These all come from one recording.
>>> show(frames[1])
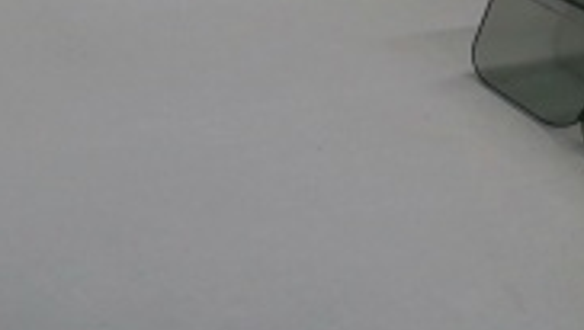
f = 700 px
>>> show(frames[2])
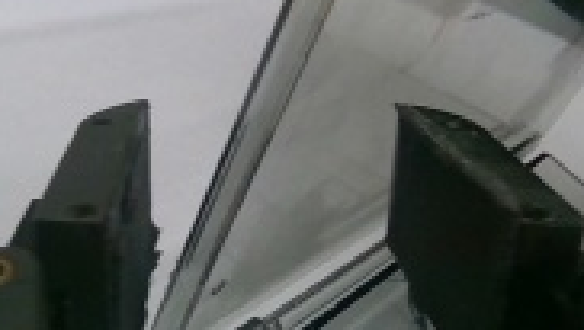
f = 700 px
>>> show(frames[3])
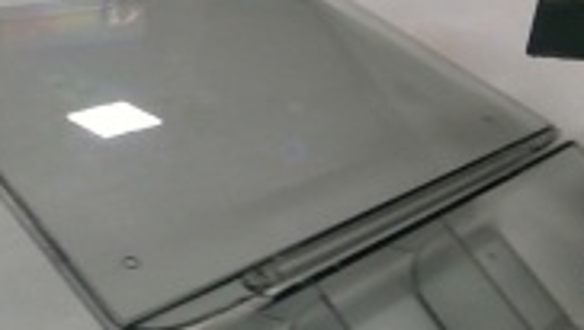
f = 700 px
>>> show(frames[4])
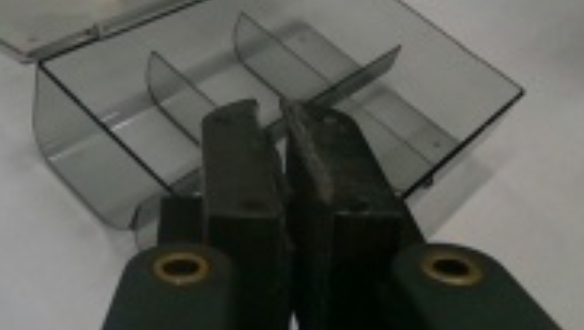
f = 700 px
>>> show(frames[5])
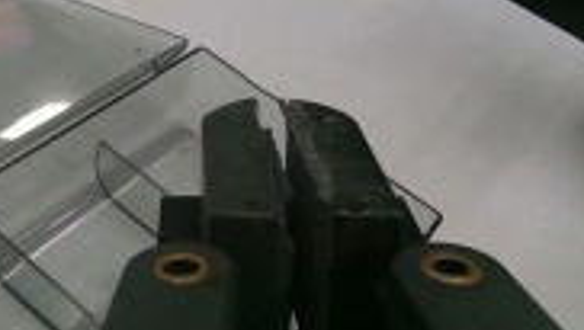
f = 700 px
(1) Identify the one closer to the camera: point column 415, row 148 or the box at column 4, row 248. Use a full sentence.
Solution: Out of point column 415, row 148 and the box at column 4, row 248, closest to the camera is the box at column 4, row 248.
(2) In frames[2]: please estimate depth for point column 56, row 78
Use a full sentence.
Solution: Looking through the camera, point column 56, row 78 is about 22.6 cm away.
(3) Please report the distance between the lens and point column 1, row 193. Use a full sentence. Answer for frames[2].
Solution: In camera coordinates, point column 1, row 193 has a depth of 18.3 cm.
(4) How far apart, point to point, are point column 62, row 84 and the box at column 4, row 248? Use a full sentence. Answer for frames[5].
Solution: Point column 62, row 84 and the box at column 4, row 248 sit about 10.1 cm from each other.
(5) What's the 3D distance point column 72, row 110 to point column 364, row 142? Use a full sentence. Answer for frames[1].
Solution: The segment joining point column 72, row 110 and point column 364, row 142 has a length of 10.7 cm.
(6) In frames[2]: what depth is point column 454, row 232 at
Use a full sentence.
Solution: The camera is separated from point column 454, row 232 by 9.3 cm.
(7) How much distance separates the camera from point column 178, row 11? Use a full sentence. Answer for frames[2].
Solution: The z-distance from the camera to point column 178, row 11 is 29.1 cm.
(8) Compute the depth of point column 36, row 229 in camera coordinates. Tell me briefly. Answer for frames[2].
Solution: Point column 36, row 229 is at a depth of 7.4 cm.
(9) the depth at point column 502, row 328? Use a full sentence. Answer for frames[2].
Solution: The z-distance from the camera to point column 502, row 328 is 8.3 cm.
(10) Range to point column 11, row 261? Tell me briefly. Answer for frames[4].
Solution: The camera depth at point column 11, row 261 is 23.6 cm.
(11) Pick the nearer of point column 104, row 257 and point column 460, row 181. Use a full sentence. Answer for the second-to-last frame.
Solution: Looking at point column 104, row 257 and point column 460, row 181, what sits nearer the lens is point column 104, row 257.
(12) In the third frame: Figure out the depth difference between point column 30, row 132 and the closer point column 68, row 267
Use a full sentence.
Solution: The camera's distance to point column 30, row 132 is greater than its distance to point column 68, row 267 by 5.4 cm.
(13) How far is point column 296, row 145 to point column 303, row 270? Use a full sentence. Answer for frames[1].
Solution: In the real scene, point column 296, row 145 and point column 303, row 270 are separated by 6.4 cm, point to point.
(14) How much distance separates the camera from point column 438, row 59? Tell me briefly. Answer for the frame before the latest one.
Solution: Point column 438, row 59 sits 35.0 cm from the camera.
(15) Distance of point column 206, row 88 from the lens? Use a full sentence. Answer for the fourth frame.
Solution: The camera is separated from point column 206, row 88 by 32.7 cm.
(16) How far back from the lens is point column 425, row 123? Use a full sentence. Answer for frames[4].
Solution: The image puts point column 425, row 123 at a depth of 36.6 cm.
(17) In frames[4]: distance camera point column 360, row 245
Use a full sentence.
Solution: Looking through the camera, point column 360, row 245 is about 8.0 cm away.
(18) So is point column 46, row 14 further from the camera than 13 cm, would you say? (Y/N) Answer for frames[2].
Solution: Y
